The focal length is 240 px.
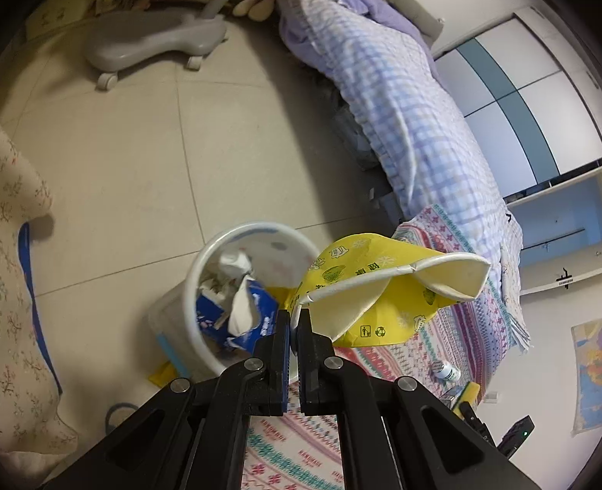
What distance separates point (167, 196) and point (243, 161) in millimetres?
218

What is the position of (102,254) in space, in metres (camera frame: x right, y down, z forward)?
(-0.384, 0.013, 0.341)

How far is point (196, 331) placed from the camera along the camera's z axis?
174 millimetres

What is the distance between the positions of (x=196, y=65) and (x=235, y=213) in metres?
0.53

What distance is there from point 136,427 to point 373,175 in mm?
959

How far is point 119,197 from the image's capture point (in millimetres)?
383

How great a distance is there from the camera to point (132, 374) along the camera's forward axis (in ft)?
1.03

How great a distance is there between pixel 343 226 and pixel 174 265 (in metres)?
0.49

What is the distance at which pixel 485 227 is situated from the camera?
0.44 m

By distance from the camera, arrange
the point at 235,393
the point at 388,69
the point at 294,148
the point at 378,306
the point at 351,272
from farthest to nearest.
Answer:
the point at 294,148
the point at 388,69
the point at 378,306
the point at 351,272
the point at 235,393

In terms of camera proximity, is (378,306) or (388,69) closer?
(378,306)

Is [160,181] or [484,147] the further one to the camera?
[484,147]

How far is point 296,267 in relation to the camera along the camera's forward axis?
293mm

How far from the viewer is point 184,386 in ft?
0.19

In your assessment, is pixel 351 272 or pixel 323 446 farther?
pixel 323 446

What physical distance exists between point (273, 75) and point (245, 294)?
2.815 feet

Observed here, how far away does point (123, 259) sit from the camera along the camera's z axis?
0.36 meters

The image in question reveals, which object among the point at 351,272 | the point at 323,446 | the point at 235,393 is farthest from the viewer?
the point at 323,446

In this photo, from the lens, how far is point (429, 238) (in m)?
0.41

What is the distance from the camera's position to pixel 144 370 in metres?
0.33

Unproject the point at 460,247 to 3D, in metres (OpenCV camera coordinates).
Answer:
(0.351, 0.002, 0.435)

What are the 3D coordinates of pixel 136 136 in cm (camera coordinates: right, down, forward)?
(-38.9, -26.5, 42.5)

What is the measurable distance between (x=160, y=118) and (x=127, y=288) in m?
0.42
